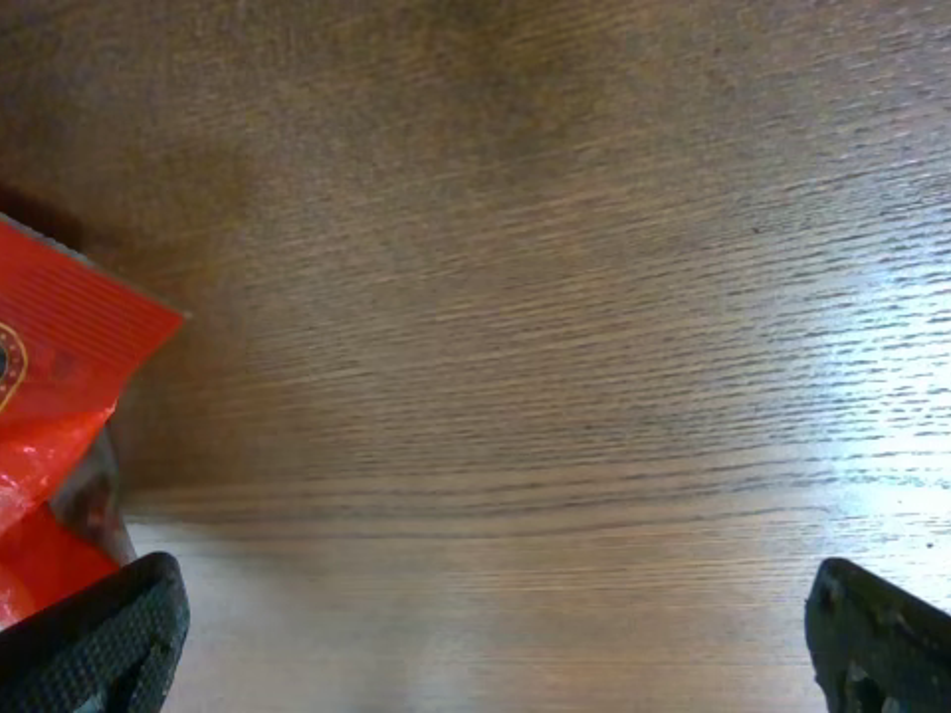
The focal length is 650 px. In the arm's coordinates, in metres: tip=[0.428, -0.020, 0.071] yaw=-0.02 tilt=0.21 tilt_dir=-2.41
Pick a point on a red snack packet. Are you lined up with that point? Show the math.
Red snack packet: at (12, 337)
Where the gripper would land: (544, 326)
Gap right in the picture ≈ -0.129 m
Gap up in the picture ≈ -0.002 m
Picture right, in the arm's axes = (cos(yaw), sin(yaw)) = (cos(-0.02), sin(-0.02)) = (1.000, -0.020)
Picture up, in the arm's axes = (-sin(yaw), cos(yaw)) = (0.020, 1.000)
Move = gap right · picture right + gap up · picture up = -0.129 · (1.000, -0.020) + (-0.002) · (0.020, 1.000) = (-0.129, 0.001) m
Target = tip + move = (0.428, -0.020) + (-0.129, 0.001) = (0.299, -0.019) m
Distance to move = √((-0.129)² + 0.001²) = 0.129 m
Lined up (within 0.02 m)? 0.129 ≥ 0.02, so no
